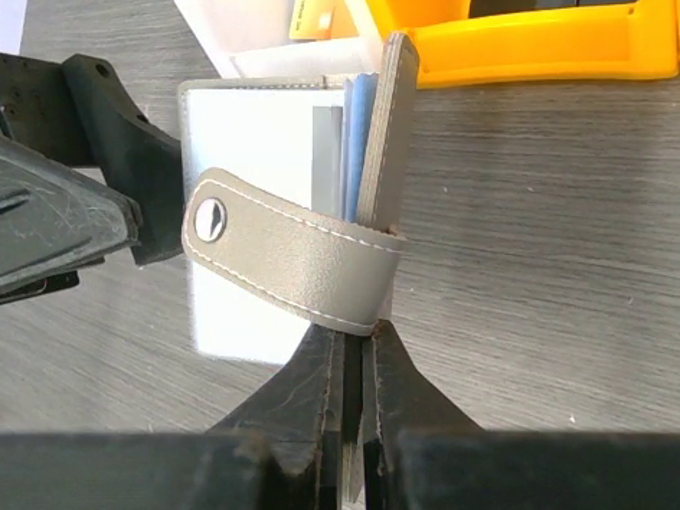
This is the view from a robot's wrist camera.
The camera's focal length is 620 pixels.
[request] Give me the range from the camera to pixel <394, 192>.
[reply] 12.9 cm
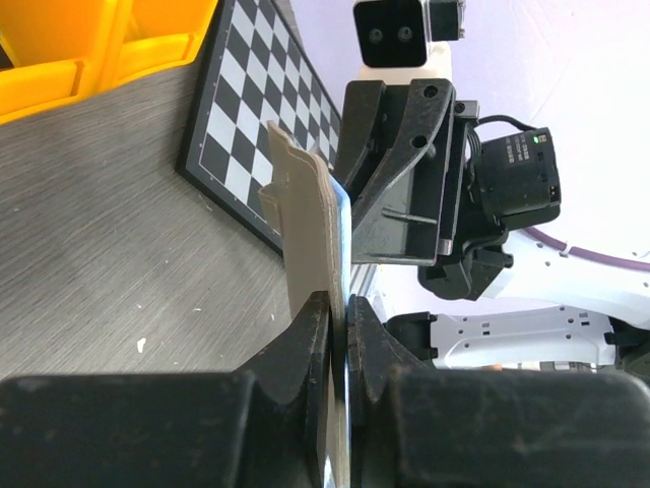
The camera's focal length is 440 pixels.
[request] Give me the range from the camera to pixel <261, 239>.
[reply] 48.2 cm
